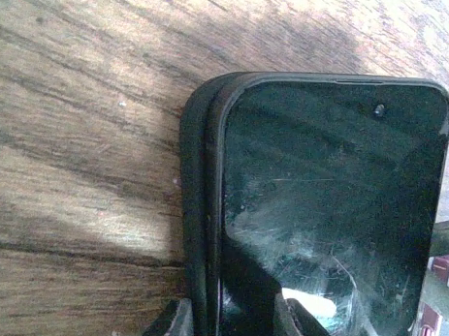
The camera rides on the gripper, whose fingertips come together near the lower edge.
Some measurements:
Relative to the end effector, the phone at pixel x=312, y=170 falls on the right.
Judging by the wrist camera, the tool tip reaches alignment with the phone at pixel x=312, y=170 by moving up.
